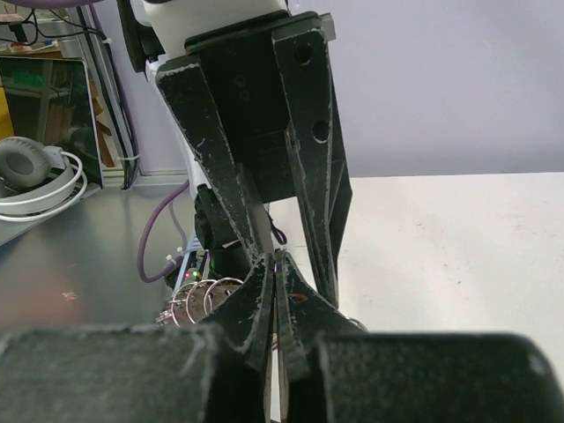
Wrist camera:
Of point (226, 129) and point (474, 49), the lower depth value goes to point (226, 129).
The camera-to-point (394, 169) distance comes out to 83.0 centimeters.
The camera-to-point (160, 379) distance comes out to 3.0 centimeters.
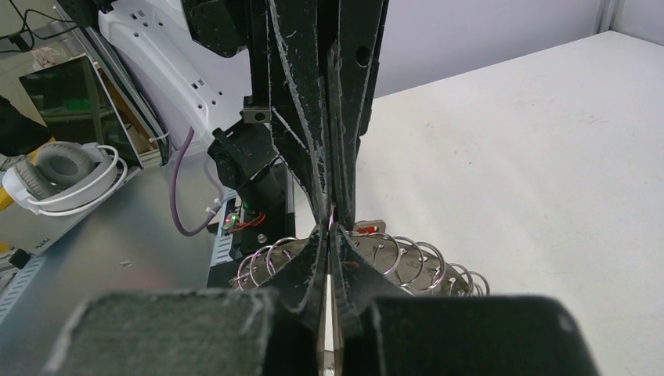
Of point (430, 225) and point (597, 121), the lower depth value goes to point (430, 225).
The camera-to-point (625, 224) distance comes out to 35.9 centimeters.
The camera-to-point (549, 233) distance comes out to 37.5 centimeters.
